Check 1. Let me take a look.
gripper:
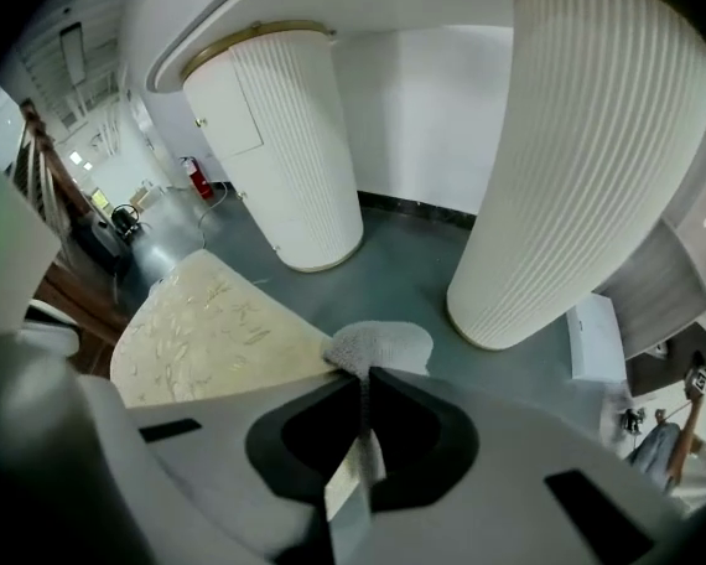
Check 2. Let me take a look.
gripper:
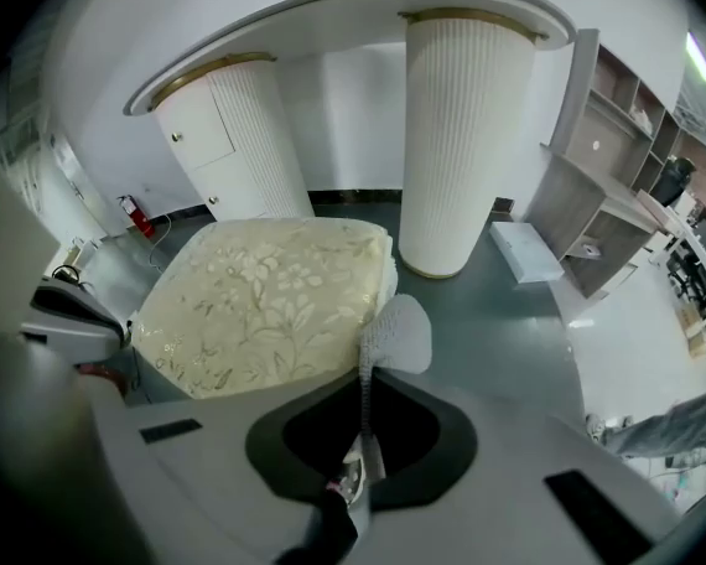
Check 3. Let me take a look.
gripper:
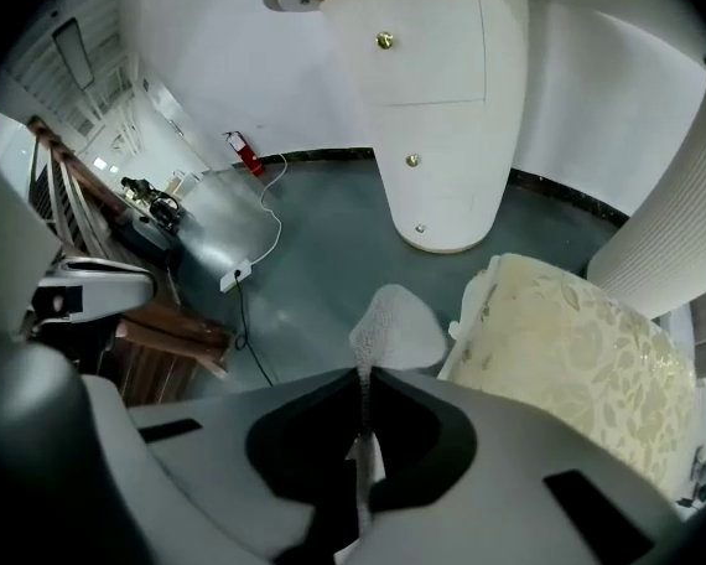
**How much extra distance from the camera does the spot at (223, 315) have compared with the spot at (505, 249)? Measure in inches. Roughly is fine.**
14 inches

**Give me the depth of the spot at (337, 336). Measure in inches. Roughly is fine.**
25 inches

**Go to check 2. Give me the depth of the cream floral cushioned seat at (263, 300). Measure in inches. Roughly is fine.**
7 inches

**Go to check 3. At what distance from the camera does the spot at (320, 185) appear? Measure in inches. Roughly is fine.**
42 inches

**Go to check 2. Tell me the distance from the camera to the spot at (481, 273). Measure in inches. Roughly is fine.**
25 inches

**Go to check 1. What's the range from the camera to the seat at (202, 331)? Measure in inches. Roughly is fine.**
6 inches

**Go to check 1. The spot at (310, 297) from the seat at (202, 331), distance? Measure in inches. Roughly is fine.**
21 inches

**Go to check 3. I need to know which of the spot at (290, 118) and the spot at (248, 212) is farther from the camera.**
the spot at (248, 212)

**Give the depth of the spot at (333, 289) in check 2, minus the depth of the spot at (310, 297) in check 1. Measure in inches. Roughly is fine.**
-20 inches

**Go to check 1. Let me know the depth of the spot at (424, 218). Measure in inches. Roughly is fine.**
32 inches

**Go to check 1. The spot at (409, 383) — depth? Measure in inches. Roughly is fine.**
3 inches

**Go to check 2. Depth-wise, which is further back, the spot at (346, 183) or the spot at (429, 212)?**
the spot at (346, 183)

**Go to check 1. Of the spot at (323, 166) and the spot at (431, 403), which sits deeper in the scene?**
the spot at (323, 166)

